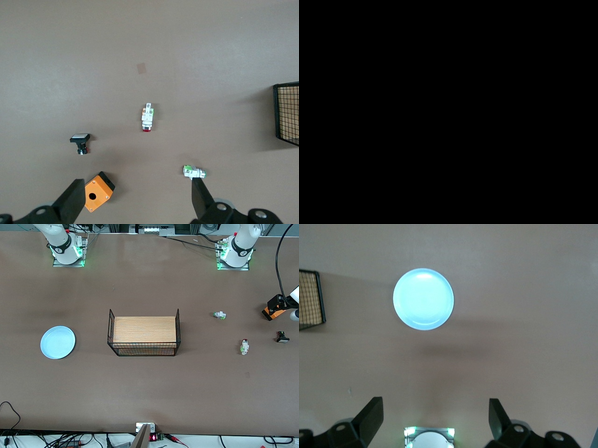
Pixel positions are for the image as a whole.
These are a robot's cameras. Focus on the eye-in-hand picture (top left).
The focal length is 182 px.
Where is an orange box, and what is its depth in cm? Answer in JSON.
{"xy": [98, 191], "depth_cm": 51.6}
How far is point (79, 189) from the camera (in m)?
0.138
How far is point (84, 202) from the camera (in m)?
0.149
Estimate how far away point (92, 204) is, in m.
0.523
